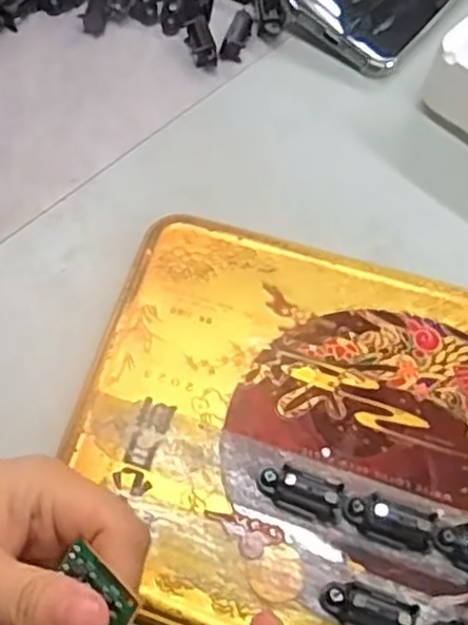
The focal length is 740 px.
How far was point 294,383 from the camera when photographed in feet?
1.17

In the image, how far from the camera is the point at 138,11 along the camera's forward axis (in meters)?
0.47

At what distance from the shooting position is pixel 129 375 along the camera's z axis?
35.2 cm

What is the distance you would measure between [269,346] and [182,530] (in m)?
0.10

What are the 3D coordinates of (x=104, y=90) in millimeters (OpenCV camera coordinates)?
(-79, -137, 446)

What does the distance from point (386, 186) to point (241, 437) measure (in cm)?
17.3

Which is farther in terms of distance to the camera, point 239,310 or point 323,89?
point 323,89

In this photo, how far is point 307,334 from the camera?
1.207 ft

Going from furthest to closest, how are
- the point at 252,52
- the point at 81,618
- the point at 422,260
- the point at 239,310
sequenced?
the point at 252,52, the point at 422,260, the point at 239,310, the point at 81,618

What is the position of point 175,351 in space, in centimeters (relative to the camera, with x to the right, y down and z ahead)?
(-2.9, 1.9, 35.9)

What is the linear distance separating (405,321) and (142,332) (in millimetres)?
126

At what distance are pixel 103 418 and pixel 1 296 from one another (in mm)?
94

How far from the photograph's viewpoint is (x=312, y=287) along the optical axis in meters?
0.38

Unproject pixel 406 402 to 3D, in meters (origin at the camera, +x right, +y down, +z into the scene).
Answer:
(0.076, 0.040, 0.359)

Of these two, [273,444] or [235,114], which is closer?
[273,444]

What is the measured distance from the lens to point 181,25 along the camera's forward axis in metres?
0.47

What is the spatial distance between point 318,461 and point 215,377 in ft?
0.19

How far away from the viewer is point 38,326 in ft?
1.23

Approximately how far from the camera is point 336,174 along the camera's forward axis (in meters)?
0.43

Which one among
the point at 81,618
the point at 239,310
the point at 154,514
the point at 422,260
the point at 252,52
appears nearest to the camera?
the point at 81,618

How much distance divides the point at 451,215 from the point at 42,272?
223 millimetres

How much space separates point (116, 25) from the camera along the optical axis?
46.9cm
